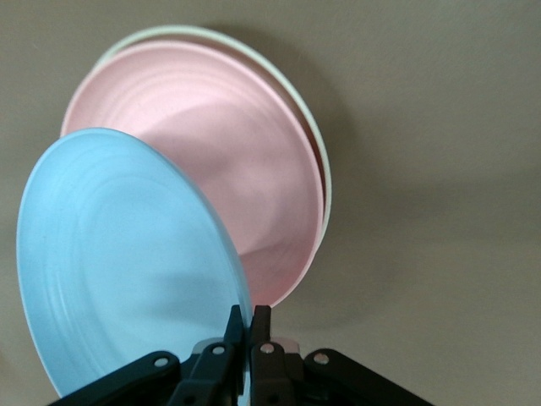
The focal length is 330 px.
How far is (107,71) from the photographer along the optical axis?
204 mm

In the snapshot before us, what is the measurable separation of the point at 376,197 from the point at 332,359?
0.135 m

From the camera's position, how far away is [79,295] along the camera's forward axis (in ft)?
0.757

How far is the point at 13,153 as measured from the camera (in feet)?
1.008

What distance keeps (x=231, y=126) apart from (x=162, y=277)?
105 millimetres

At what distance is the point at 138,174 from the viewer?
0.605 ft

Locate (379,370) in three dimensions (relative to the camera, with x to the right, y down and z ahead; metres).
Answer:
(0.087, 0.136, 0.264)

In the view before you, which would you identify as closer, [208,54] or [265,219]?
[208,54]

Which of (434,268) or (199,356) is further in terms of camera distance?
(434,268)

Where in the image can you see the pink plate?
[246,185]

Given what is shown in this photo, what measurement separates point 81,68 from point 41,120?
0.231 feet

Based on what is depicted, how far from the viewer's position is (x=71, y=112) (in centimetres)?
22.2

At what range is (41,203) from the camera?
210 mm

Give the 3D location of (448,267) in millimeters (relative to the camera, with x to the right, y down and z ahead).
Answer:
(121, 43, 223)

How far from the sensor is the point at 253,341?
0.127 meters

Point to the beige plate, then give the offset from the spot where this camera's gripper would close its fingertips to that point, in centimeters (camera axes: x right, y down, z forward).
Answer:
(320, 161), offset (4.2, -8.7, 4.6)

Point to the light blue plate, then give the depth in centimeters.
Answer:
(118, 254), 21.2 centimeters

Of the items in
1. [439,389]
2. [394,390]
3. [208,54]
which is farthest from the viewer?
[439,389]

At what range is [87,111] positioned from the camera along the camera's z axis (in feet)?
0.734

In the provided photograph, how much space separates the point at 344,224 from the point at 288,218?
4.2 centimetres
